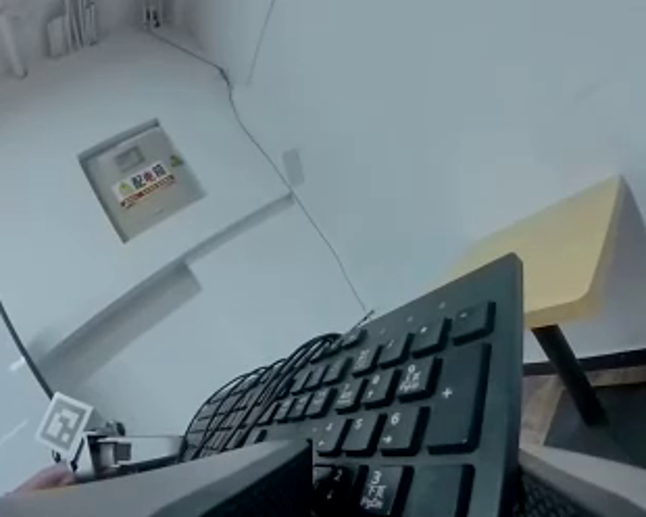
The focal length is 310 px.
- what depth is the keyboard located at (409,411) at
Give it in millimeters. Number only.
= 102
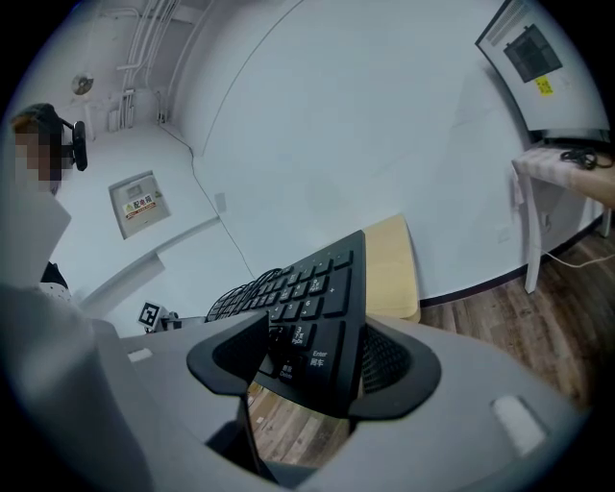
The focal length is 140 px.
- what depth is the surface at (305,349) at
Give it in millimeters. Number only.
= 89
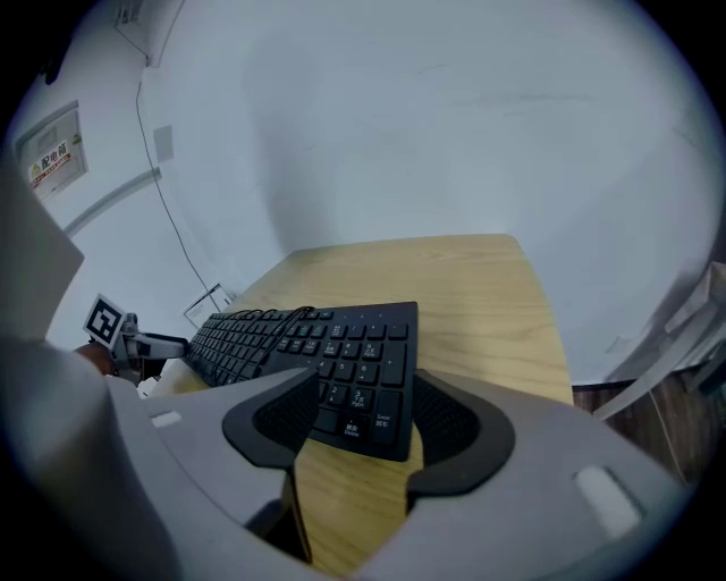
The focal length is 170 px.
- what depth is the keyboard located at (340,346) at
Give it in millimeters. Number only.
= 121
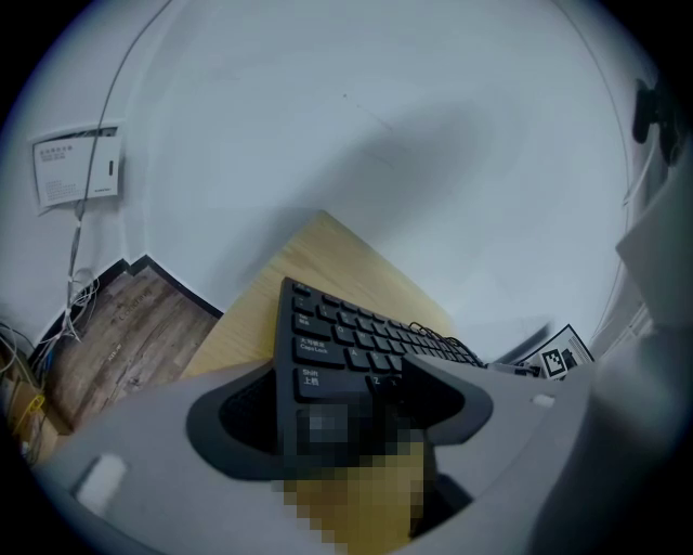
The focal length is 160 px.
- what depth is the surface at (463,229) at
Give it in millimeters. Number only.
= 357
